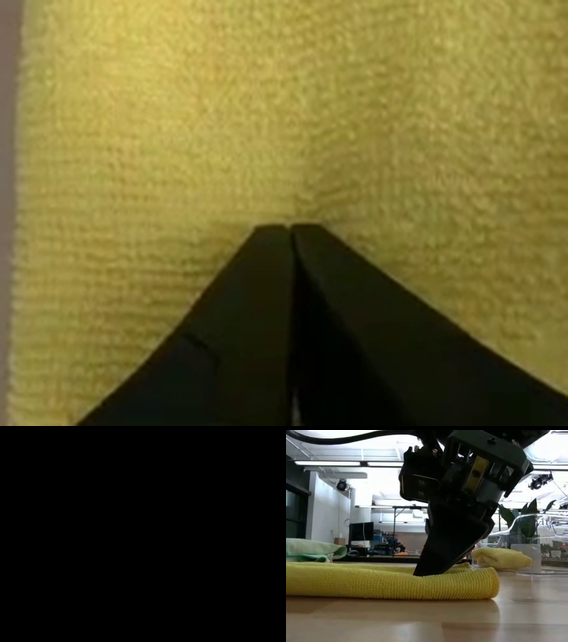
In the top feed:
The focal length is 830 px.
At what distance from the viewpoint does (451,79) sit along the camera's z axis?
0.107 meters

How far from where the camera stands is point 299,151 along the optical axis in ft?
0.371

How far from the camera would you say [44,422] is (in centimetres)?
11.3

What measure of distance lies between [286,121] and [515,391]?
0.185 feet

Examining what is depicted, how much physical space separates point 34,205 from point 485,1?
0.068 meters

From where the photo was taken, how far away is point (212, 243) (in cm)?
11.3

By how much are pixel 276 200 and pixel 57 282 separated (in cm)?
3.3

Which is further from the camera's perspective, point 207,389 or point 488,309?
point 488,309

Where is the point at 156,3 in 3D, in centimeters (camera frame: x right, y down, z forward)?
(-1.9, -3.0, 11.7)

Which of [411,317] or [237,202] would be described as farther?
[237,202]

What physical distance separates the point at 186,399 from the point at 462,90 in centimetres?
6.0

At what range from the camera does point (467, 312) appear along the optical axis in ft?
0.343

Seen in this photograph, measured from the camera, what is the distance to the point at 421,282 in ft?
0.349

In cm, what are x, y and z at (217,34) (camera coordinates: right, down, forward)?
(-1.0, -2.6, 11.6)

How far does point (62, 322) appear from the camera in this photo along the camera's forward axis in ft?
0.375

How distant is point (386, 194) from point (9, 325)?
0.061 m

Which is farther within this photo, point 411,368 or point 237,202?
point 237,202

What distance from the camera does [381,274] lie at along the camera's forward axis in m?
0.090

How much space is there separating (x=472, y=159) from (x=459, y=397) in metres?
0.046

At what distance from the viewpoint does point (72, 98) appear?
116 mm

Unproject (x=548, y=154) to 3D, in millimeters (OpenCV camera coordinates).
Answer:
(32, -7, 103)
